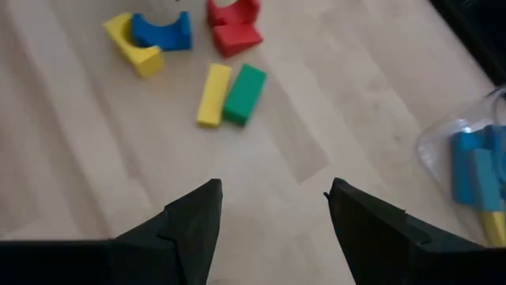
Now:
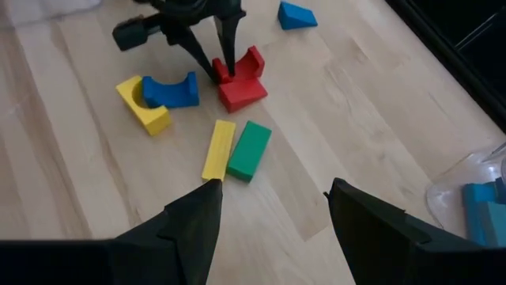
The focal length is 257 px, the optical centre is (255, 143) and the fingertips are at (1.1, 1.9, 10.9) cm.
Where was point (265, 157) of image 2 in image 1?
[260, 101]
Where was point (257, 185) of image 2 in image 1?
[252, 129]
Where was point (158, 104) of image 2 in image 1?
[150, 44]
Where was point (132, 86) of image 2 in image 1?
[120, 24]
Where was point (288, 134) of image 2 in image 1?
[284, 83]
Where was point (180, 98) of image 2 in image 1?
[172, 40]
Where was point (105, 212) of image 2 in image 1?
[99, 157]
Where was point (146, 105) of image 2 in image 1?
[137, 44]
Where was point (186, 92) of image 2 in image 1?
[179, 33]
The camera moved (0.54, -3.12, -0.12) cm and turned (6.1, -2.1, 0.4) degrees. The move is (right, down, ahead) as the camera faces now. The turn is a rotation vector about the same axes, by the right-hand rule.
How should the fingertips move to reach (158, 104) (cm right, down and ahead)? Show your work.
Match in image 1: (150, 44)
Lens distortion: small
Corrected for the turn = (150, 44) rotated by (-6.1, 2.1, -0.4) degrees = (164, 76)
Disparity in y = 76 - 104 = -28 px
Pixels from centre = 76 - 143 = -67 px
Depth = (focal length * move down - pixels from centre * move ahead) / disparity = (257 * (-3.12) - (-67) * (-0.12)) / (-28) = (-801.84 - 8.04) / (-28) = -809.88 / (-28) = 28.9 cm
Right of the camera = (x - centre x) * depth / focal length = (158 - 255) * 28.9 / 257 = -10.9 cm
Down from the camera = (y - centre y) * depth / focal length = (104 - 143) * 28.9 / 257 = -4.4 cm
Offset = (right, down, depth) - fingertips = (-10.9, -4.4, 28.9) - (1.1, 1.9, 10.9) = (-12.0, -6.3, 18.0) cm
Between the fingers? no
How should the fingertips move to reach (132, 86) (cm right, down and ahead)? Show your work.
Match in image 1: (120, 24)
Lens distortion: small
Corrected for the turn = (120, 24) rotated by (-6.1, 2.1, -0.4) degrees = (136, 58)
Disparity in y = 58 - 86 = -28 px
Pixels from centre = 58 - 143 = -85 px
Depth = (focal length * move down - pixels from centre * move ahead) / disparity = (257 * (-3.12) - (-85) * (-0.12)) / (-28) = (-801.84 - 10.2) / (-28) = -812.04 / (-28) = 29.0 cm
Right of the camera = (x - centre x) * depth / focal length = (132 - 255) * 29.0 / 257 = -13.9 cm
Down from the camera = (y - centre y) * depth / focal length = (86 - 143) * 29.0 / 257 = -6.4 cm
Offset = (right, down, depth) - fingertips = (-13.9, -6.4, 29.0) - (1.1, 1.9, 10.9) = (-15.0, -8.3, 18.1) cm
Between the fingers? no
